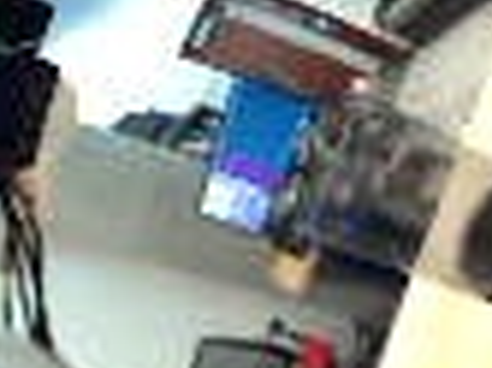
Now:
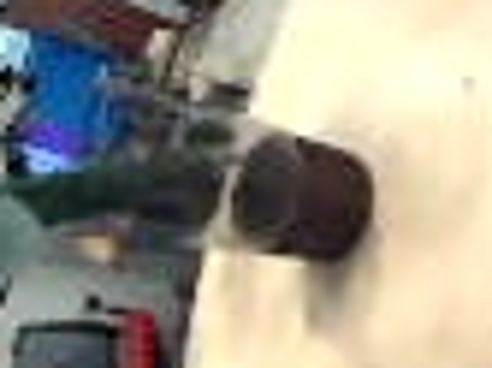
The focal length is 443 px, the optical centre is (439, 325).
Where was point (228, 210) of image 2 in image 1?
[455, 254]
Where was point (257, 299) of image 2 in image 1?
[460, 351]
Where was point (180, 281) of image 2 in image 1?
[362, 317]
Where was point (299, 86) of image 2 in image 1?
out of view
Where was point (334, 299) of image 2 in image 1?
out of view
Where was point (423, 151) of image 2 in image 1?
out of view
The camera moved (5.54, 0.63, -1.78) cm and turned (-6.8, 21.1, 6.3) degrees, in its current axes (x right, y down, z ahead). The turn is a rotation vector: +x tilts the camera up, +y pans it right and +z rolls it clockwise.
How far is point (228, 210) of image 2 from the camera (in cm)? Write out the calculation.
In image 1: (455, 254)
Lens distortion: too large to triangulate
Depth by eye: about 33.0 cm
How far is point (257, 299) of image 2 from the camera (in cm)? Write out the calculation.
In image 1: (460, 351)
Lens distortion: too large to triangulate
Depth by eye: about 55.8 cm
